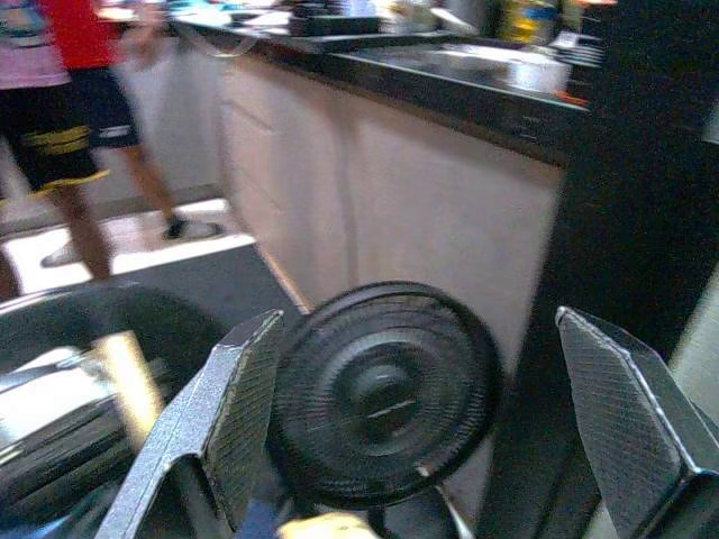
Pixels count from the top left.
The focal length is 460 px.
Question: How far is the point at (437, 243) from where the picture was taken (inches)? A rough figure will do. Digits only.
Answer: 27

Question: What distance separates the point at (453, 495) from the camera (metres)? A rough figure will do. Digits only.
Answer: 0.89

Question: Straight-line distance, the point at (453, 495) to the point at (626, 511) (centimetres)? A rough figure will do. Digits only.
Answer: 92

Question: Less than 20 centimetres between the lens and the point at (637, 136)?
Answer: No.

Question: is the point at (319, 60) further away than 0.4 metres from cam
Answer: Yes.

